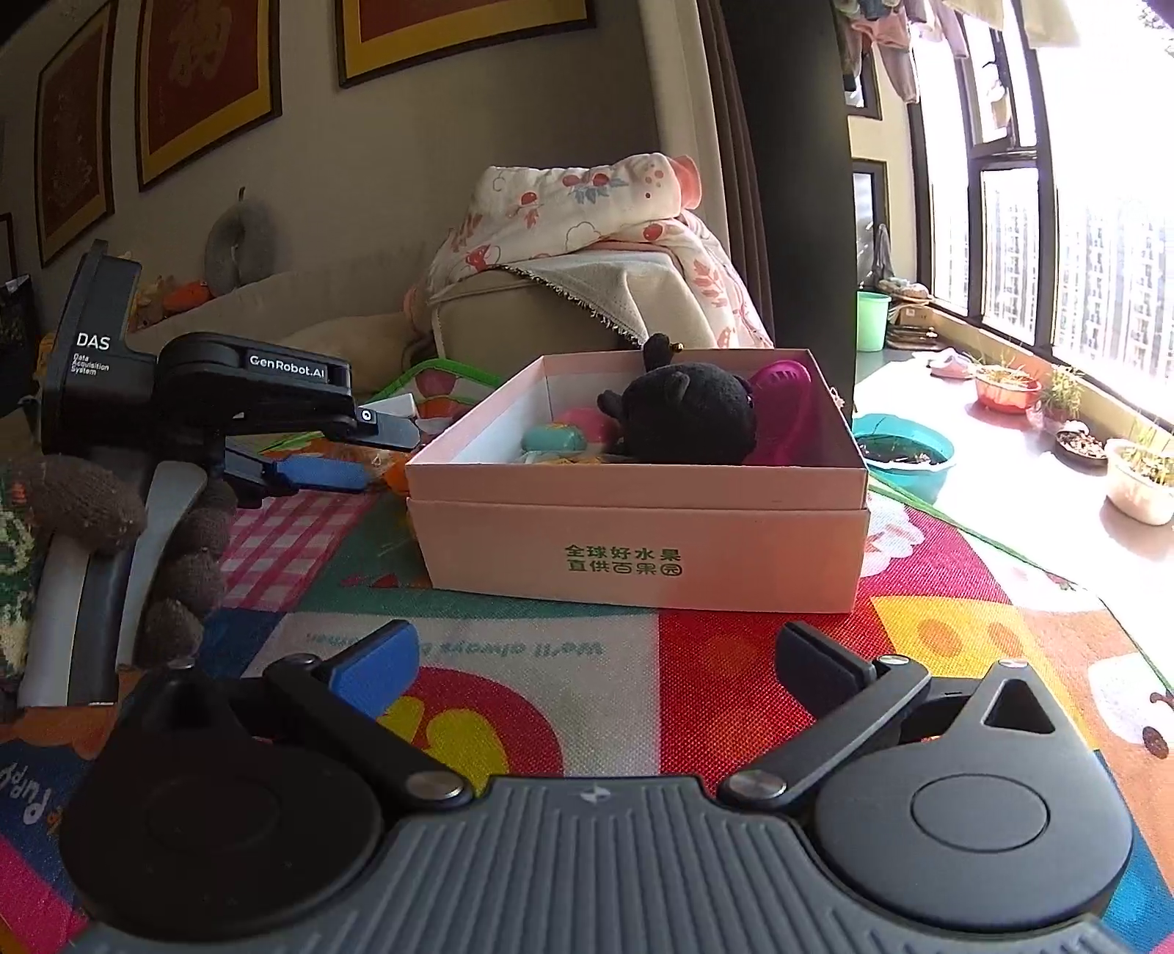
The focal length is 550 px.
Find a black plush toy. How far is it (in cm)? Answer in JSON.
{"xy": [690, 412], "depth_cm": 30.5}
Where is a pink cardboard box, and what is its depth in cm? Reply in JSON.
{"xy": [629, 534], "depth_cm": 22.0}
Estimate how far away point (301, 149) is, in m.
1.152
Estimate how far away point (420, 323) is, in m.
0.664
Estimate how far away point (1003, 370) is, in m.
1.887
